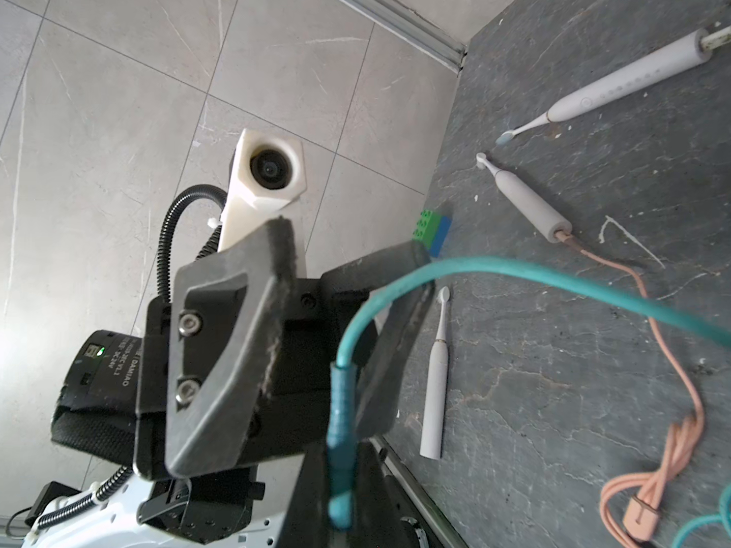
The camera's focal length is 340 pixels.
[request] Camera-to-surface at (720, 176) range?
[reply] Looks like 263 millimeters.
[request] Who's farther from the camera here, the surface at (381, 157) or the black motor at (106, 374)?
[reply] I think the surface at (381, 157).
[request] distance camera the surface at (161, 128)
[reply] The camera is 550 millimeters from the surface at (161, 128).
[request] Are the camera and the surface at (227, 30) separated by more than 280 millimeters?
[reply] Yes.
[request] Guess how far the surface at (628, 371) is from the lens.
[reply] Maybe 282 millimeters.
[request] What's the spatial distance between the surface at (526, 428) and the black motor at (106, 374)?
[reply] Roughly 350 millimeters in a straight line.
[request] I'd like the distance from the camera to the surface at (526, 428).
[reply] Roughly 345 millimeters.
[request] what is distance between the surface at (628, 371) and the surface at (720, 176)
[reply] About 147 millimeters.
